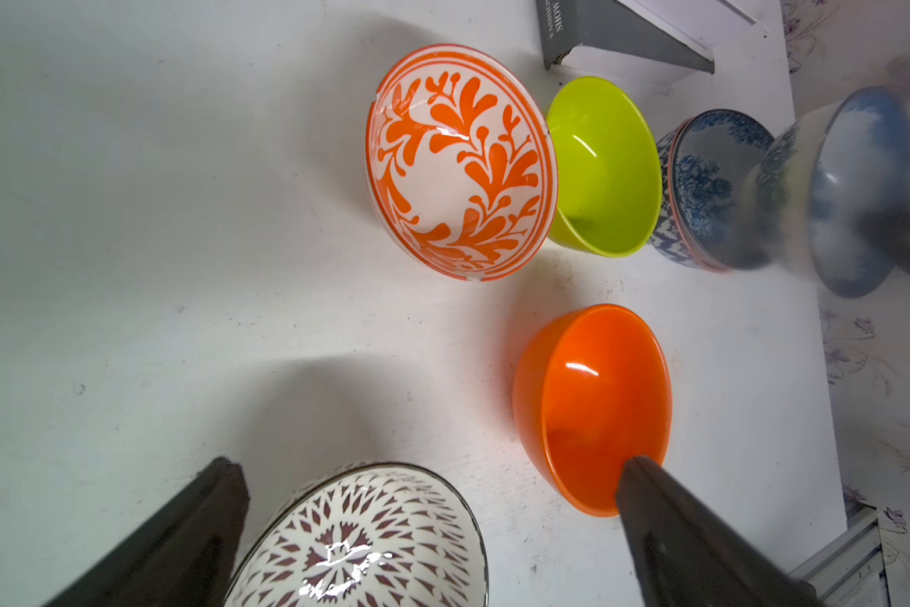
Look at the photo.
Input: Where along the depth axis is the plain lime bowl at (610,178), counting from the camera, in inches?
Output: 11.7 in
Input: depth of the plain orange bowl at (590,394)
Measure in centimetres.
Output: 27.4 cm
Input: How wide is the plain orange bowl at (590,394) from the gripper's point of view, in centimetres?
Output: 11.1 cm
